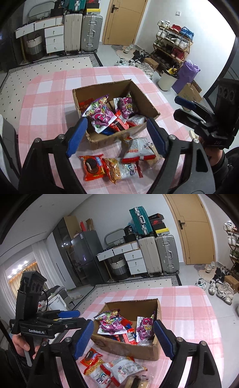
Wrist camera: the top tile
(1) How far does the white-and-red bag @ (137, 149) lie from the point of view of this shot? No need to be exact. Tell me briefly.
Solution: 23 cm.
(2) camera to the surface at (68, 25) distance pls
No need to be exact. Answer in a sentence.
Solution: I'd estimate 120 cm.
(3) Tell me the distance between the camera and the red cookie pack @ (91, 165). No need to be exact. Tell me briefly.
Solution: 21 cm from the camera.
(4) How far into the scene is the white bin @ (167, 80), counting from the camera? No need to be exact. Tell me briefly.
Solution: Approximately 133 cm.
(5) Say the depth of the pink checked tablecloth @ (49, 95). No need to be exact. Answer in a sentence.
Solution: I'd estimate 36 cm.
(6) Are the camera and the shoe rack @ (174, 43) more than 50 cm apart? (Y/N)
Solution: Y
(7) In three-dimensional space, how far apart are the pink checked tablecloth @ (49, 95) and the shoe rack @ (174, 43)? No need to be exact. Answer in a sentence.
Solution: They're about 196 cm apart.
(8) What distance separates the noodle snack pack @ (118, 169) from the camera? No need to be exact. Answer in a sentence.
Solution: It's 20 cm away.
